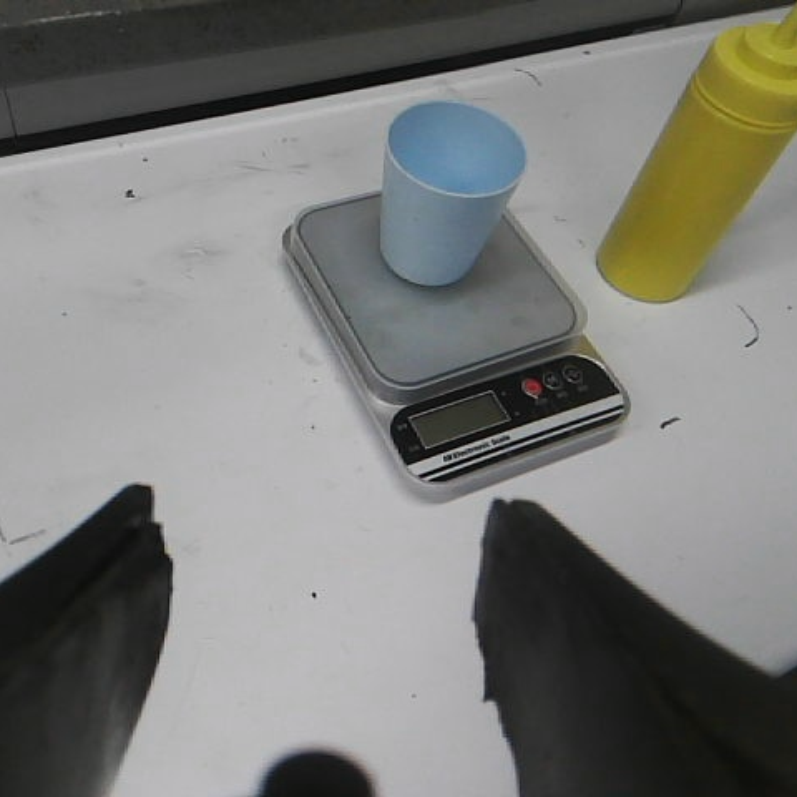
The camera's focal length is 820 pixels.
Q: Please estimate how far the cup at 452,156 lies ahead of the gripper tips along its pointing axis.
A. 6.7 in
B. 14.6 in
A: B
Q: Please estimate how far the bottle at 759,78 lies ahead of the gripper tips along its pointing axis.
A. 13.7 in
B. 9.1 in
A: A
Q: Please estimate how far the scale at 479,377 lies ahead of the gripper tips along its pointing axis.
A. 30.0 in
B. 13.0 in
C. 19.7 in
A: B
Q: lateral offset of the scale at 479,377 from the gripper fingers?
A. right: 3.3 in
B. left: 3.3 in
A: A
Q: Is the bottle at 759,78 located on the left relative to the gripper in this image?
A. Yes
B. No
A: B
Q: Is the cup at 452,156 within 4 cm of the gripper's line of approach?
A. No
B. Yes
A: A
